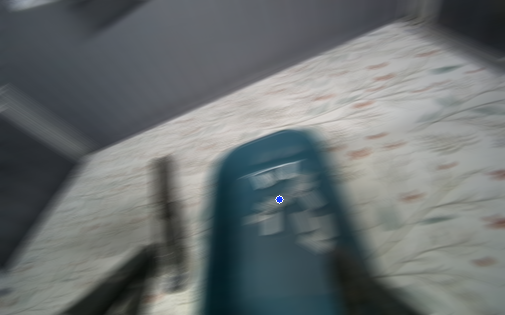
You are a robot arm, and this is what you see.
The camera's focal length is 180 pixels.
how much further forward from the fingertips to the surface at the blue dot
14.8 cm
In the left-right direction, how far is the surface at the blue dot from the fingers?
5.7 cm to the right
